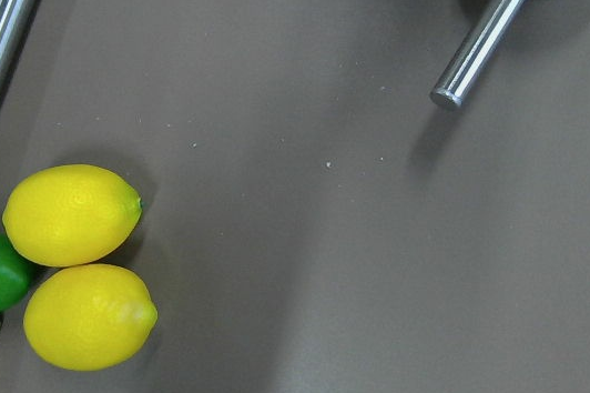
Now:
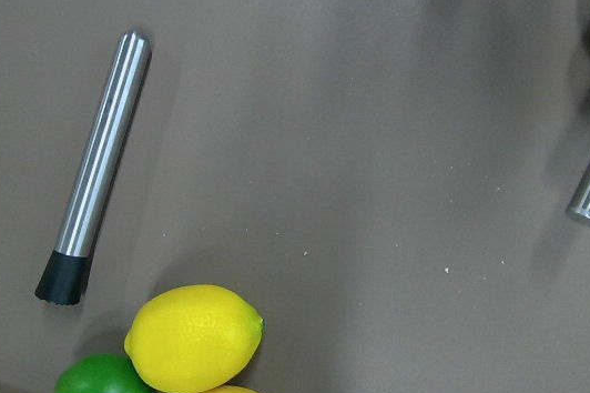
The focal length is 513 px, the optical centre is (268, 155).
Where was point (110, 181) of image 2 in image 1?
[8, 66]
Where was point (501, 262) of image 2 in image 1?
[380, 159]
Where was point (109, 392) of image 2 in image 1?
out of view
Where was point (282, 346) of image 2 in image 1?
[165, 234]
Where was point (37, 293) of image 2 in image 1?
out of view
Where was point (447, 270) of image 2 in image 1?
[328, 165]
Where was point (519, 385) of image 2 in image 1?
[388, 278]
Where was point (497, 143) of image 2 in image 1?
[385, 45]
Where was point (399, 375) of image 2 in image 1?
[275, 265]
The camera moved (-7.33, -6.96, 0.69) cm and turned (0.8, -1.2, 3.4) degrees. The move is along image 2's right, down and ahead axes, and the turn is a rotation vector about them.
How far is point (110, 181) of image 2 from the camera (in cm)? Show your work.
Match in image 1: (8, 66)
Lens distortion: small
With the camera's turn undone = (8, 66) rotated by (-0.8, 1.2, -3.4) degrees = (17, 89)
Parallax in x = 17 - 110 = -93 px
Pixels from centre = 17 - 268 = -251 px
Depth = (focal length * move right - pixels from centre * move ahead) / parallax = (513 * (-7.33) - (-251) * 0.69) / (-93) = (-3760.29 - (-173.19)) / (-93) = -3587.1 / (-93) = 38.6 cm
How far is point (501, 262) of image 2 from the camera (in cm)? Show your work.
Match in image 1: (380, 159)
Lens distortion: small
With the camera's turn undone = (380, 159) rotated by (-0.8, 1.2, -3.4) degrees = (392, 159)
Parallax in x = 392 - 501 = -109 px
Pixels from centre = 392 - 268 = 124 px
Depth = (focal length * move right - pixels from centre * move ahead) / parallax = (513 * (-7.33) - 124 * 0.69) / (-109) = (-3760.29 - 85.56) / (-109) = -3845.85 / (-109) = 35.3 cm
